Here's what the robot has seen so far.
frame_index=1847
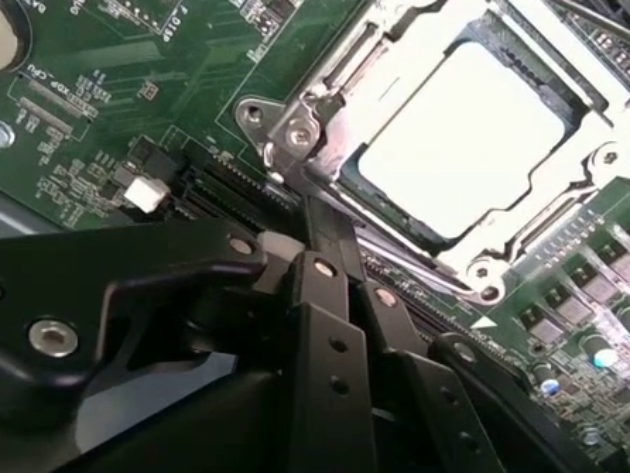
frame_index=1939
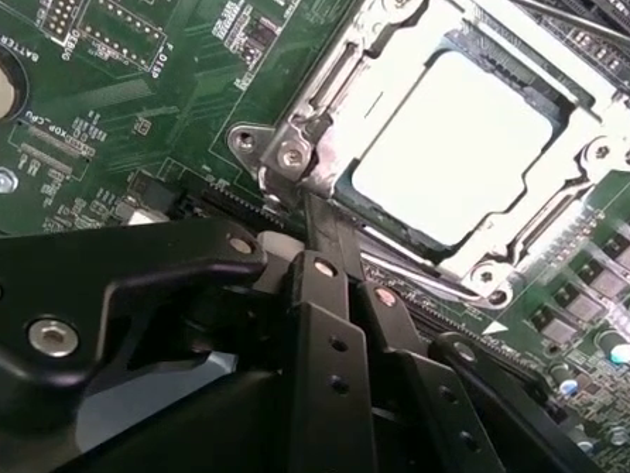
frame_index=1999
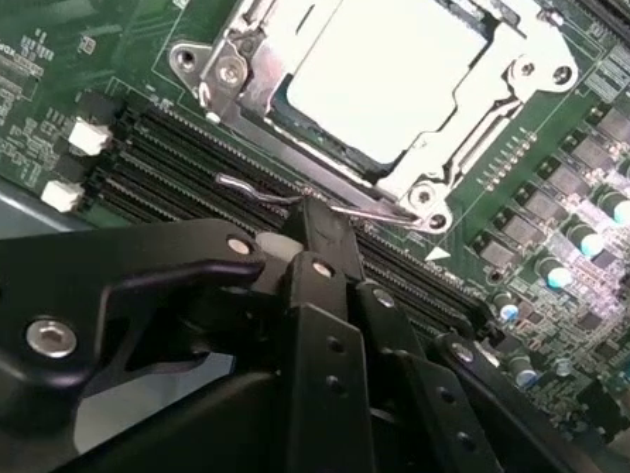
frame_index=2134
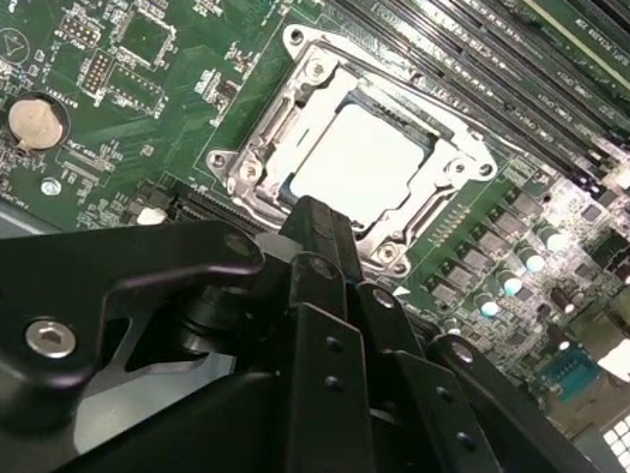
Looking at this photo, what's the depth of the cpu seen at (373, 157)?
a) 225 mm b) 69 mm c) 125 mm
a
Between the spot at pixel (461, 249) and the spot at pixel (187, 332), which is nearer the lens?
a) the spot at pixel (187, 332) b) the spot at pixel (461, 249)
a
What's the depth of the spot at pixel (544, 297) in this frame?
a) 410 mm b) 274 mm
b
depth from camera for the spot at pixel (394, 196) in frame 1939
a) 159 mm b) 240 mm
a
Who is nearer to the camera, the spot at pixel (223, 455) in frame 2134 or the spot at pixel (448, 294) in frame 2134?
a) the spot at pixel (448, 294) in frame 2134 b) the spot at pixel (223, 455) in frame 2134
b
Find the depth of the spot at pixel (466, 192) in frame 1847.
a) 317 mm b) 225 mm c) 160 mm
c
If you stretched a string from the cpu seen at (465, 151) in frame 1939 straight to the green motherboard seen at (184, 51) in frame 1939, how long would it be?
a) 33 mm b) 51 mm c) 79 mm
c
